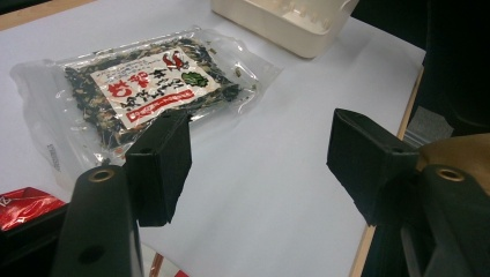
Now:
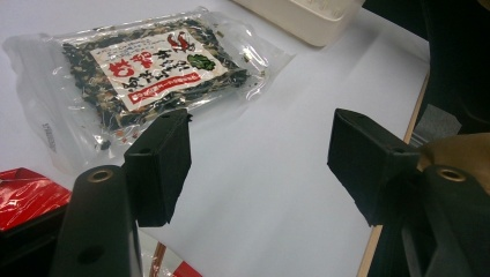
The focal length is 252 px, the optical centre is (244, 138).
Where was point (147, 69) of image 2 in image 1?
[143, 89]
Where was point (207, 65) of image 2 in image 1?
[200, 81]
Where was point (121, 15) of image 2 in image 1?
[119, 37]
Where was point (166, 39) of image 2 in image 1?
[162, 59]
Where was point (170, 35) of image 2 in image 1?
[165, 54]
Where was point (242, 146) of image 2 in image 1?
[235, 157]
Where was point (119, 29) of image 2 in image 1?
[117, 51]
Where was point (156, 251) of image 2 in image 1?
[154, 261]
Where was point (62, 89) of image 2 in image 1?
[65, 111]
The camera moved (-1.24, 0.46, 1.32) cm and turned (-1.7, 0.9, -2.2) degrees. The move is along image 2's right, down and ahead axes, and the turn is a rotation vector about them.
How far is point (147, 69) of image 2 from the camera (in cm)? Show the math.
Match in image 1: (143, 89)
Lens distortion: small
With the camera's turn undone = (143, 89) rotated by (1.7, -0.9, 2.2) degrees = (140, 77)
Disparity in y = 77 - 69 = 8 px, too small to triangulate
Depth by eye ≈ 27.1 cm
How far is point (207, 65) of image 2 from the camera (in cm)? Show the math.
Match in image 1: (200, 81)
Lens distortion: small
With the camera's turn undone = (200, 81) rotated by (1.7, -0.9, 2.2) degrees = (198, 71)
Disparity in x = 198 - 207 = -9 px, too small to triangulate
Depth by eye ≈ 29.3 cm
